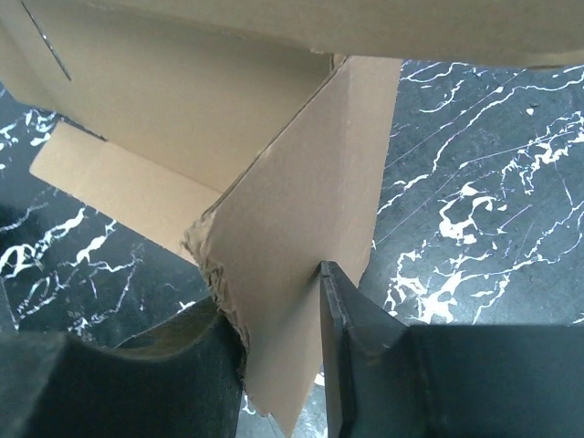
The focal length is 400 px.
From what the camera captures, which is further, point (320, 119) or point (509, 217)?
point (509, 217)

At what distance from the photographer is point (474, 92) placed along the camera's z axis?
285 millimetres

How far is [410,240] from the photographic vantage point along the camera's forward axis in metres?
0.263

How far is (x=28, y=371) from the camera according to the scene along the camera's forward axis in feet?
0.110

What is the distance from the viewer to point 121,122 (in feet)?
1.003

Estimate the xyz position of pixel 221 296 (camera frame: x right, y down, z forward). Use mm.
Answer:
(-16, 18, 93)

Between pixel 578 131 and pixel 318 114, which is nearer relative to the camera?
pixel 318 114

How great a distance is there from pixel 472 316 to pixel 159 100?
23.3 centimetres

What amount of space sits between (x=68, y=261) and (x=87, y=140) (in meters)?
0.111

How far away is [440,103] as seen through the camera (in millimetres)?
289

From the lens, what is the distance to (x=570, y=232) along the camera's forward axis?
23.9 cm

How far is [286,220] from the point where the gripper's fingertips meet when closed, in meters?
0.041

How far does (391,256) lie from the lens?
0.262m

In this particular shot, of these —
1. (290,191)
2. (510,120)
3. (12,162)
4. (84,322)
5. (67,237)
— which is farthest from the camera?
(12,162)

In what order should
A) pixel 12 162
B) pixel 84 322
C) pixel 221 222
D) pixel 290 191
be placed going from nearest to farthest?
pixel 221 222, pixel 290 191, pixel 84 322, pixel 12 162

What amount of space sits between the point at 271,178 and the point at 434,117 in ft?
0.750

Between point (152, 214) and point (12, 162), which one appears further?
point (12, 162)

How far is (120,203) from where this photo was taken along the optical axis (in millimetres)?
333

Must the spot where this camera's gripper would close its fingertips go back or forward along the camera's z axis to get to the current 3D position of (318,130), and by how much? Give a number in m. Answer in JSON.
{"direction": "back", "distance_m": 0.037}

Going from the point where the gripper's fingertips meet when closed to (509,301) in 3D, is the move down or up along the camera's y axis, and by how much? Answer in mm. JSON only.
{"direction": "down", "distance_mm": 31}

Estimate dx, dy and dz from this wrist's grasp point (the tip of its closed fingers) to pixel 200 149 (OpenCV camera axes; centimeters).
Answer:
(-6.0, -6.6, 12.0)

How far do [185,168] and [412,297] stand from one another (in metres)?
0.192

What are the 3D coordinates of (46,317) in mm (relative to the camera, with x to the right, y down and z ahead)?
(-195, 78, 320)

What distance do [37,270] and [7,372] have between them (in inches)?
14.19

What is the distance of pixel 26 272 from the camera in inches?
13.38

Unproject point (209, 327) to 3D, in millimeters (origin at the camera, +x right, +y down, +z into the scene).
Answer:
(-17, 23, 84)

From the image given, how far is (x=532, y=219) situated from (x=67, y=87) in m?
0.345
